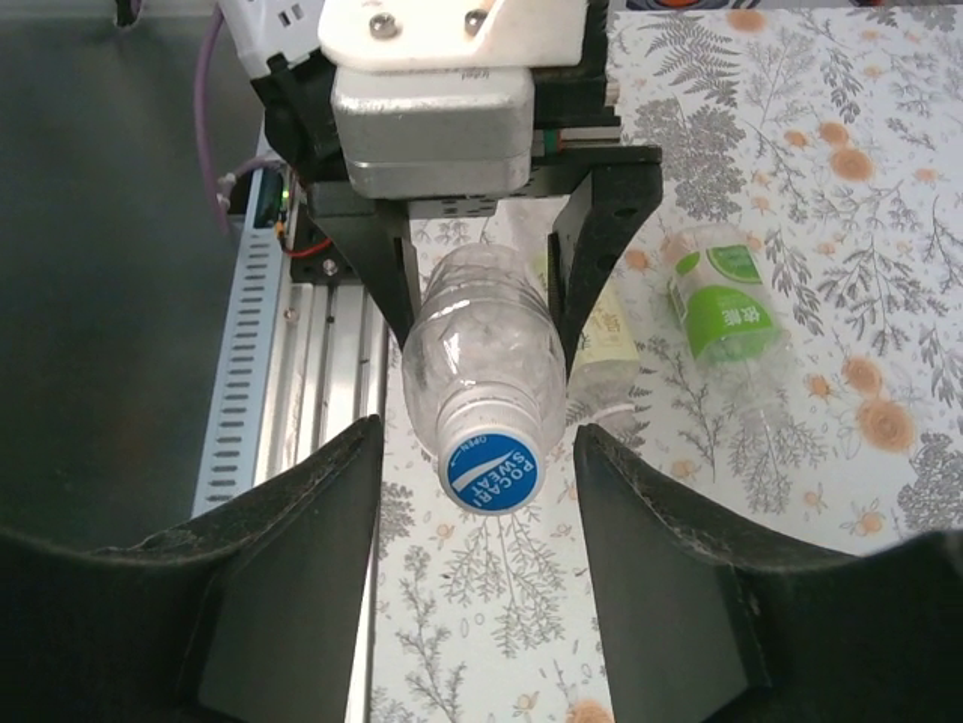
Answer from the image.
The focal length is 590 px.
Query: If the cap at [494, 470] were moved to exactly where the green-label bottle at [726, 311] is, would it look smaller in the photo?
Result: Yes.
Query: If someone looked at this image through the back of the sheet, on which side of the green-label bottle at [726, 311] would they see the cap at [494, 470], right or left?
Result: Right.
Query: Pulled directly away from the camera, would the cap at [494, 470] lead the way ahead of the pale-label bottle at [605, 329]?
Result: No.
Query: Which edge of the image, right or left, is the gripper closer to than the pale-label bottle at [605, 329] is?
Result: Left.
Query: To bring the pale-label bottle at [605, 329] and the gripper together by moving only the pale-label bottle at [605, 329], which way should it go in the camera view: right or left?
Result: Left.
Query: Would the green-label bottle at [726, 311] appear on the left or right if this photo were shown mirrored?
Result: Left.
